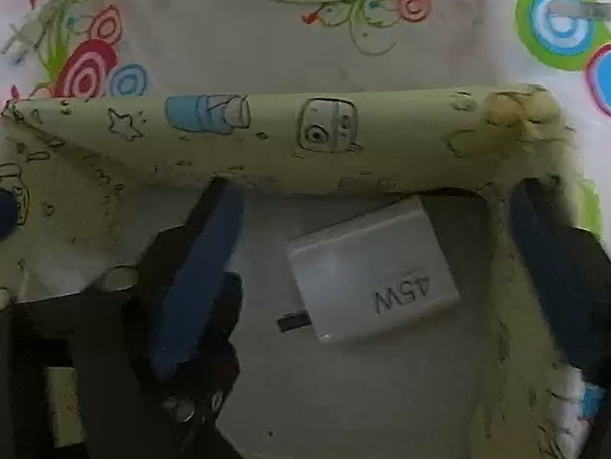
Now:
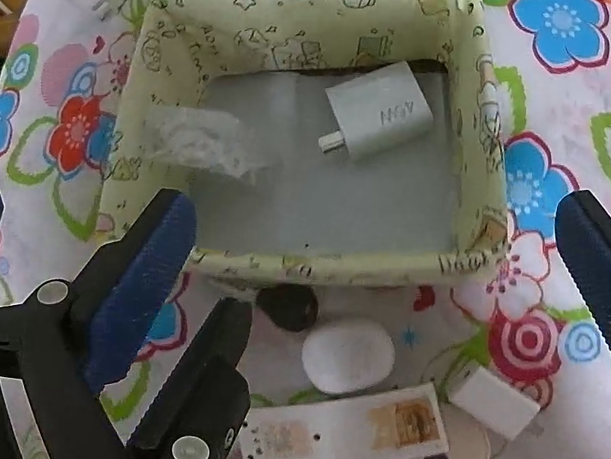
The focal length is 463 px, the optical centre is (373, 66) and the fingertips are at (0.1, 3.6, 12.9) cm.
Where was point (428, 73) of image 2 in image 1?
[458, 202]
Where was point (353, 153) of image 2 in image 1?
[330, 342]
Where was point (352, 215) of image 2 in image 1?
[332, 409]
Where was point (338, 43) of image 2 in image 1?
[305, 177]
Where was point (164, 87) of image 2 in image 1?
[43, 239]
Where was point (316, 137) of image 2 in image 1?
[275, 313]
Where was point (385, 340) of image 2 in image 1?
out of view
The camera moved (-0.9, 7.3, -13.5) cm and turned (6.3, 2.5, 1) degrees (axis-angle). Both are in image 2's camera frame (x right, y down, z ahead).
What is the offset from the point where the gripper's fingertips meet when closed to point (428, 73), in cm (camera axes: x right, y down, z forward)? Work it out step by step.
Match in image 1: (458, 202)
Lens distortion: small
Without the rotation = (458, 202) rotated by (-6.3, -2.5, -1) degrees = (443, 257)
Disparity in y = 257 - 73 = 184 px
Pixels from centre = 257 - 66 = 191 px
Depth = (focal length · move down - pixels from centre · move ahead) / disparity = (463 · 7.3 - 191 · (-13.5)) / 184 = (3379.9 - (-2578.5)) / 184 = 5958.4 / 184 = 32.4 cm
Right of the camera = (x - centre x) · depth / focal length = (428 - 373) · 32.4 / 463 = 3.8 cm
Down from the camera = (y - centre y) · depth / focal length = (73 - 66) · 32.4 / 463 = 0.5 cm
Offset = (right, down, depth) - fingertips = (3.8, 0.5, 32.4) - (0.1, 3.6, 12.9) = (3.7, -3.1, 19.5) cm
Would closing now pinch that exact spot? no
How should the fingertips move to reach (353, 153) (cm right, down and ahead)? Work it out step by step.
Match in image 1: (330, 342)
Lens distortion: too large to triangulate
Depth ≈ 27.7 cm
Right of the camera = (x - centre x) · depth / focal length = (353 - 373) · 27.7 / 463 = -1.2 cm
Down from the camera = (y - centre y) · depth / focal length = (153 - 66) · 27.7 / 463 = 5.2 cm
Offset = (right, down, depth) - fingertips = (-1.2, 5.2, 27.7) - (0.1, 3.6, 12.9) = (-1.3, 1.6, 14.8) cm
Would closing now pinch that exact spot? no
